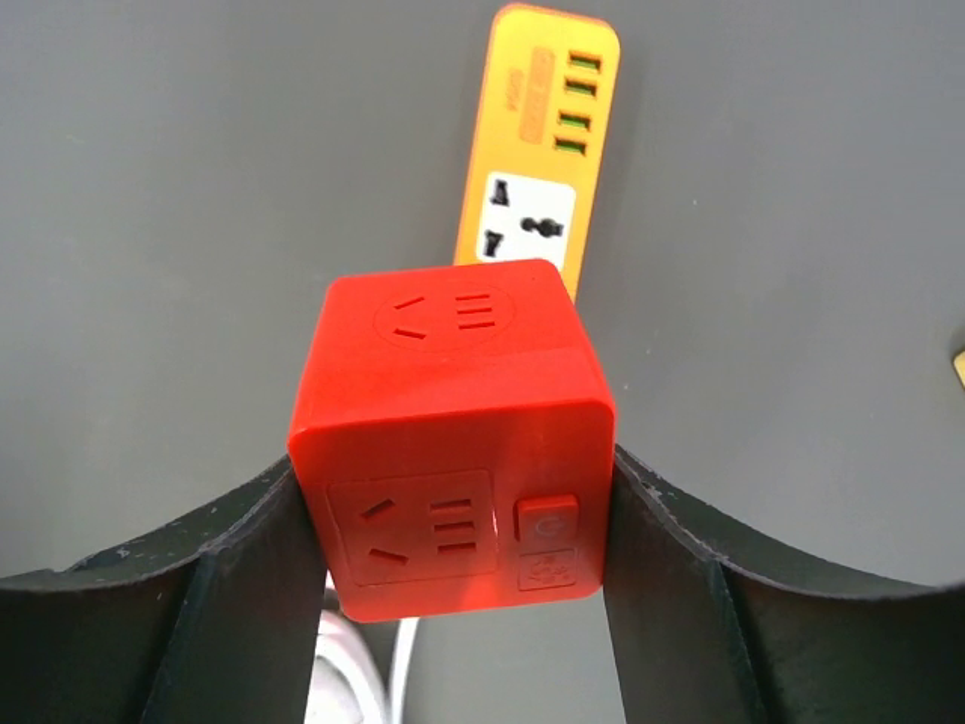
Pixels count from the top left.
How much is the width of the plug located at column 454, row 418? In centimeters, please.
5.6 centimeters
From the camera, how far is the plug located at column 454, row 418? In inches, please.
3.9 inches
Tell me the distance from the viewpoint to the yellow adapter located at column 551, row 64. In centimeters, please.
21.9 centimeters
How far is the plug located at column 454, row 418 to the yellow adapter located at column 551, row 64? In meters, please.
0.174 meters
